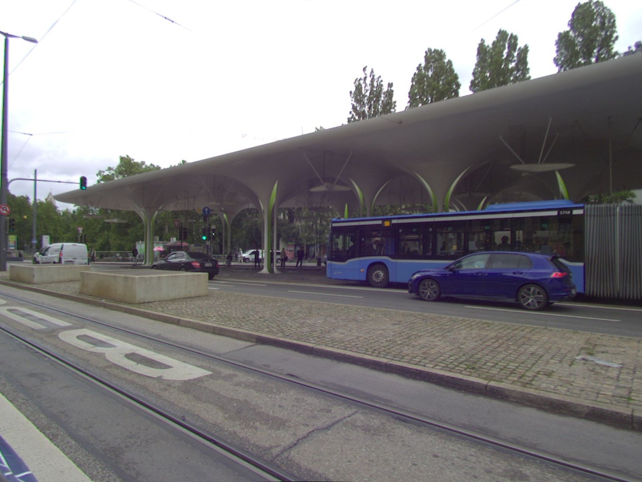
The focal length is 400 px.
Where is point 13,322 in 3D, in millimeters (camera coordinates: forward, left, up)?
(7684, 6039, -1553)

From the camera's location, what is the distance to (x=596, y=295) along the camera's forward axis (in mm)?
9221

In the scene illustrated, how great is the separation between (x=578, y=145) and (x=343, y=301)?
16.2m

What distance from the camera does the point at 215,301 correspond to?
9.67 m

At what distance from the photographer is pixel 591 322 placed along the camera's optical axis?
7.94m

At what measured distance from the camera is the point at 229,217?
43.4 m

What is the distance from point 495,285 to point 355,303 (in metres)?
3.61

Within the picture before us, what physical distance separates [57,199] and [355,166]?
98.0 feet

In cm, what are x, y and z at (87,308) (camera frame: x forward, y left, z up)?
(960, 570, -160)

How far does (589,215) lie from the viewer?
11.9 m

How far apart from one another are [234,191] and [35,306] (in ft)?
83.1

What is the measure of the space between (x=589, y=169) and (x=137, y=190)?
3174cm

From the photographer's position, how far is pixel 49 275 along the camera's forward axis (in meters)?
15.4

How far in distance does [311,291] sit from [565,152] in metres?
16.2

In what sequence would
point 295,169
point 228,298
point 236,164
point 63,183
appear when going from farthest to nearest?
point 63,183 → point 295,169 → point 236,164 → point 228,298

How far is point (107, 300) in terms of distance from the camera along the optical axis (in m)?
10.1

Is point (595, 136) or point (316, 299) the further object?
point (595, 136)

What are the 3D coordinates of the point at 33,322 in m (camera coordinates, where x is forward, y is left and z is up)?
(7.51, 5.52, -1.52)

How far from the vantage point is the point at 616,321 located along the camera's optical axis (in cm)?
816

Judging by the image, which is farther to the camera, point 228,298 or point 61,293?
point 61,293

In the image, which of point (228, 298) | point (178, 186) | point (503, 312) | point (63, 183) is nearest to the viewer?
point (503, 312)

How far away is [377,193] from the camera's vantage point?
26.0 meters

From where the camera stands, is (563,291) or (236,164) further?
(236,164)
